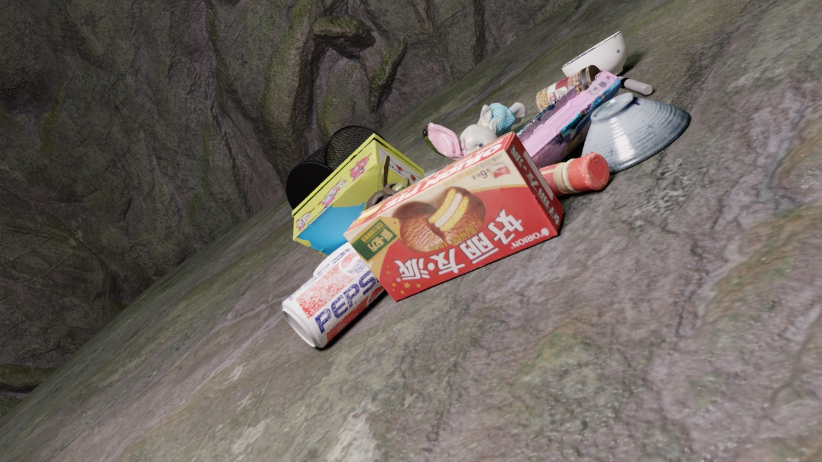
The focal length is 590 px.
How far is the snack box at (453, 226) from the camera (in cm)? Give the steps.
Edge pixels: (371, 270), (544, 177)
True span ≈ 23.0 cm
Span in pixels = √((544 − 371)² + (270 − 177)²) = 196 px
Depth = focal length × true span / span in pixels = 590 × 23.0 / 196 = 69.2 cm
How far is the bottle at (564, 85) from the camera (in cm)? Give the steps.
Edge pixels: (535, 103), (600, 70)
True span ≈ 12.4 cm
Span in pixels = √((600 − 535)² + (103 − 70)²) = 73 px
Depth = focal length × true span / span in pixels = 590 × 12.4 / 73 = 100.2 cm
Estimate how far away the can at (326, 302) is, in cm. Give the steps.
Edge pixels: (295, 332), (366, 264)
True span ≈ 13.0 cm
Span in pixels = √((366 − 295)² + (332 − 264)²) = 98 px
Depth = focal length × true span / span in pixels = 590 × 13.0 / 98 = 78.3 cm
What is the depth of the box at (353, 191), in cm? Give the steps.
Edge pixels: (302, 244), (400, 152)
True span ≈ 22.8 cm
Span in pixels = √((400 − 302)² + (244 − 152)²) = 134 px
Depth = focal length × true span / span in pixels = 590 × 22.8 / 134 = 100.4 cm
